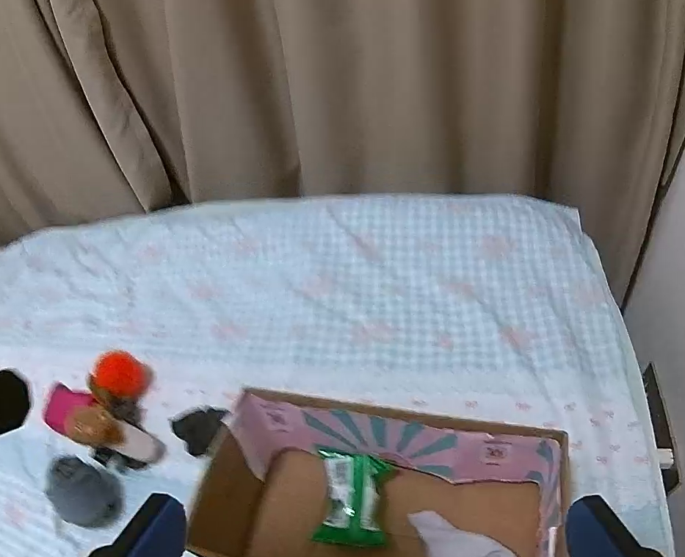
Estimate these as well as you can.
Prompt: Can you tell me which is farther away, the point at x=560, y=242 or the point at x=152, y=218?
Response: The point at x=152, y=218, by depth.

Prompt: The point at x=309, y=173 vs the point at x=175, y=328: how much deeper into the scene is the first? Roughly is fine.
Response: The point at x=309, y=173 is farther by 25 cm.

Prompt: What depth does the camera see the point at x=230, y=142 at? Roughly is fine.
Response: Approximately 85 cm.

